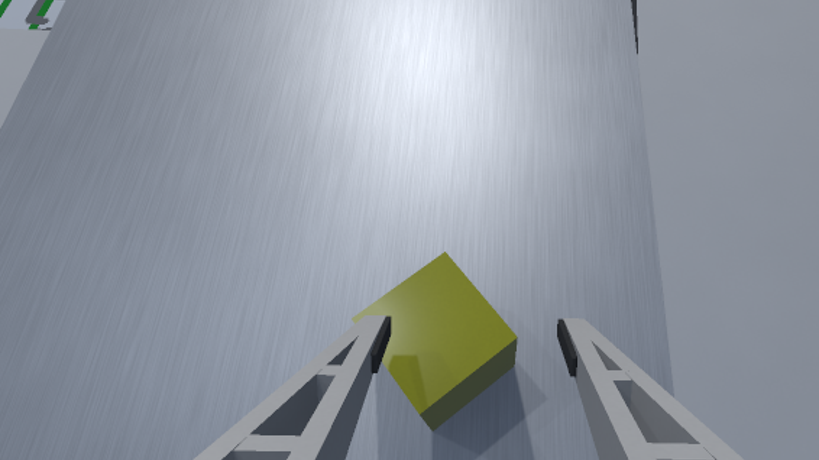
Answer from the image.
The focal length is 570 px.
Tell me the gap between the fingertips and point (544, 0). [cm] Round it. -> 16 cm.
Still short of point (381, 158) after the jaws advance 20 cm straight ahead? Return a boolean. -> False
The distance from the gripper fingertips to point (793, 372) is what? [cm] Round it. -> 10 cm.
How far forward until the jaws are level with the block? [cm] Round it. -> 1 cm.
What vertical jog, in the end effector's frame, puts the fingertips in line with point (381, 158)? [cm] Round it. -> Up by 3 cm.
